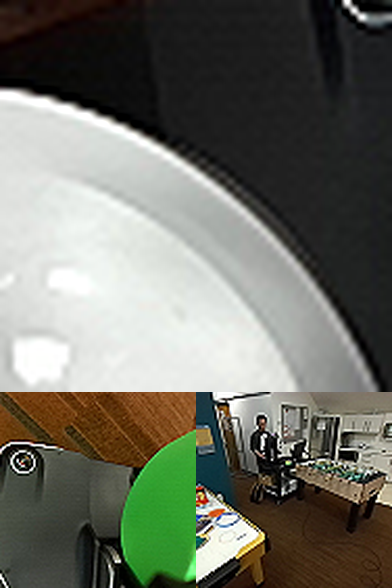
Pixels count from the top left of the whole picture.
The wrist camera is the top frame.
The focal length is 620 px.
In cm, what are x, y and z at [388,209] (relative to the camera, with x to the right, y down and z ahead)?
(12.6, 0.9, 39.8)

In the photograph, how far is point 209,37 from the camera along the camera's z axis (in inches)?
17.45

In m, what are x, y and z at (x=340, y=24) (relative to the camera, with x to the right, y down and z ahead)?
(0.095, -0.113, 0.404)

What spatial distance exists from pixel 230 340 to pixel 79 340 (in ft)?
0.123

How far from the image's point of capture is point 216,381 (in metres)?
0.140

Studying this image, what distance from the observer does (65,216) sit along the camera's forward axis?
0.462 ft

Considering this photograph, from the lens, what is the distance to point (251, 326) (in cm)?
13.3

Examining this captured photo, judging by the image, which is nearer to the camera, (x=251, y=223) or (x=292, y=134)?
(x=251, y=223)

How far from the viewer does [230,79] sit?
17.22 inches

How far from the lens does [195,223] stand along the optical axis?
12.3 centimetres

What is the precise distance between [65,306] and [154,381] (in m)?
0.028

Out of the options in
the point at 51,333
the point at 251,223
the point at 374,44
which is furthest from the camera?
the point at 374,44

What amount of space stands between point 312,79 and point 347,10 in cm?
4.9

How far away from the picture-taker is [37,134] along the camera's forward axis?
128mm

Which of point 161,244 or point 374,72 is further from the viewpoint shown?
point 374,72

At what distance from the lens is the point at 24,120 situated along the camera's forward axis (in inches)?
5.00

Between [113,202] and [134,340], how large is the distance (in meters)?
0.034
